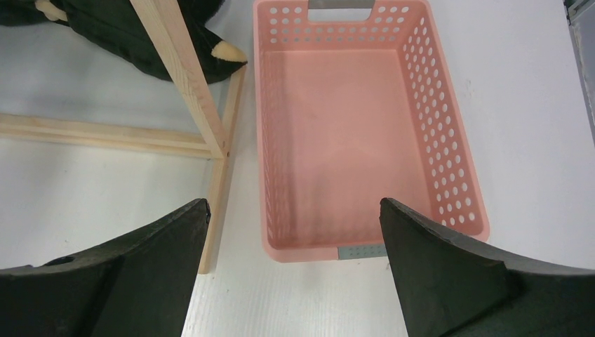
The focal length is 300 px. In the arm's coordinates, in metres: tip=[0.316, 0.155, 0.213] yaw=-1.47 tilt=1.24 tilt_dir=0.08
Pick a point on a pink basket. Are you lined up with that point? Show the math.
Pink basket: at (362, 140)
Going straight down, the gripper lands at: (284, 244)
Error right in the image ≈ 0.098 m
Error up in the image ≈ 0.131 m
Image right, in the arm's axes = (cos(yaw), sin(yaw)) = (cos(-1.47), sin(-1.47)) = (0.101, -0.995)
Image up, in the arm's axes = (-sin(yaw), cos(yaw)) = (0.995, 0.101)
Move = error right · image right + error up · image up = 0.098 · (0.101, -0.995) + 0.131 · (0.995, 0.101) = (0.140, -0.084) m
New position = tip + move = (0.316, 0.155) + (0.140, -0.084) = (0.456, 0.071) m
Length of the move = √(0.140² + (-0.084)²) = 0.163 m
Lined up (within 0.02 m)? 0.163 ≥ 0.02, so no
